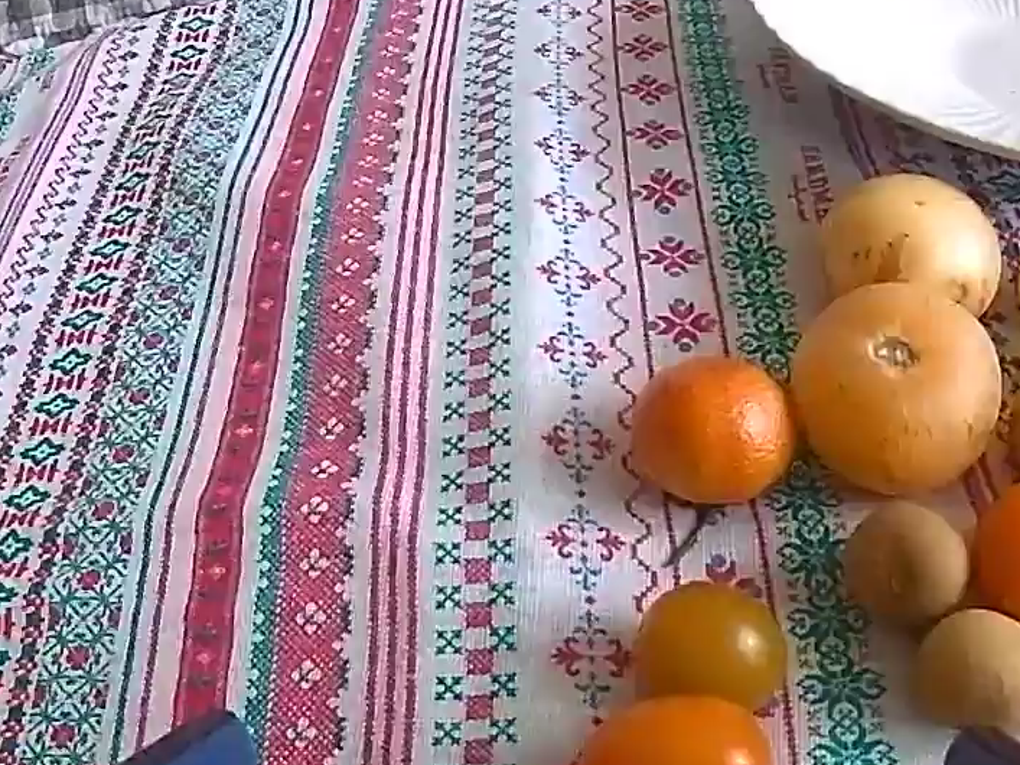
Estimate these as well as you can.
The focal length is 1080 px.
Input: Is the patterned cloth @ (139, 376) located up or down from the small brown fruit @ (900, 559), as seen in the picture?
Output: up
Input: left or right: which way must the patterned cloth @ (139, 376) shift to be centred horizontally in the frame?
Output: right
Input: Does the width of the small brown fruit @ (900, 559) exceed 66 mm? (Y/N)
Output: N
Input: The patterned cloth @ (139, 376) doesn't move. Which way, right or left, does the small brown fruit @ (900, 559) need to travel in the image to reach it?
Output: left
